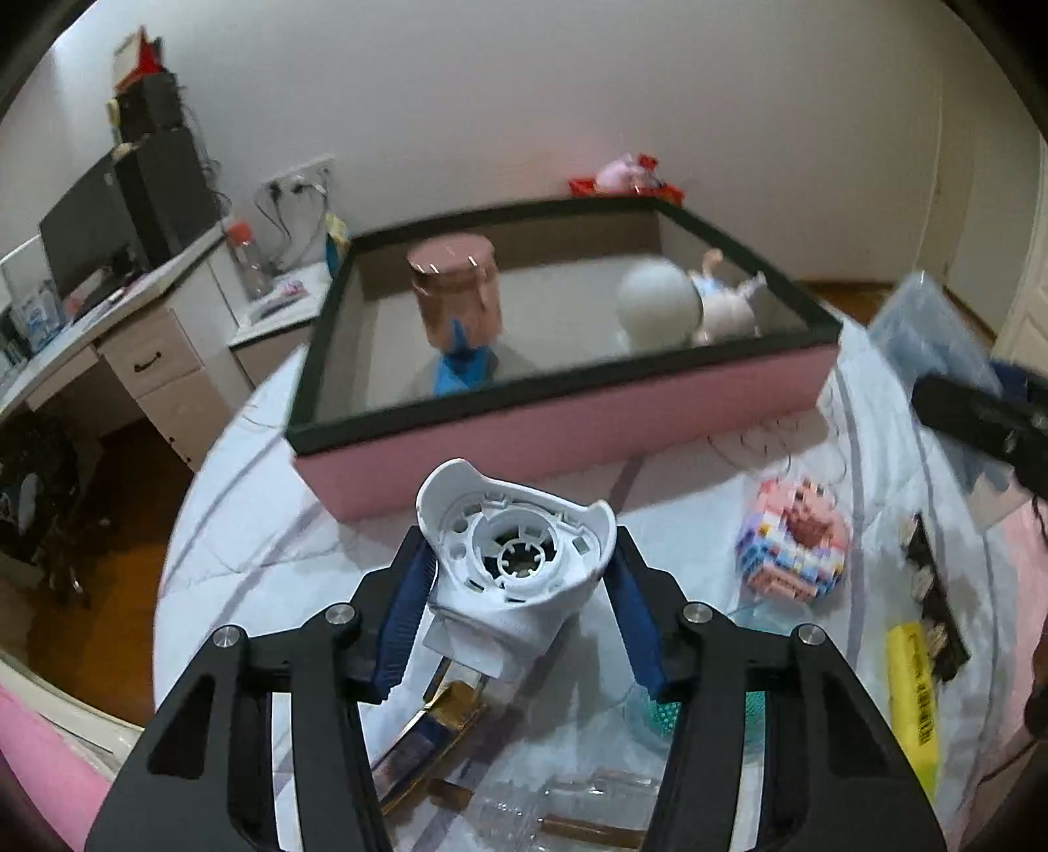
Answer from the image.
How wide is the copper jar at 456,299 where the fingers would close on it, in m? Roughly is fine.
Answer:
0.04
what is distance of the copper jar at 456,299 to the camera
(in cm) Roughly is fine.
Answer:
20
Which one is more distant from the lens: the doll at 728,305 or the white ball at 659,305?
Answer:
doll
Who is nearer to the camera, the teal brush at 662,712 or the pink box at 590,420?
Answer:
teal brush
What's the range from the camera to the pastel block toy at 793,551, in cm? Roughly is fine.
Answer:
12
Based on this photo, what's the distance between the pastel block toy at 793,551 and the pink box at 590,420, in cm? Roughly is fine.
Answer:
10
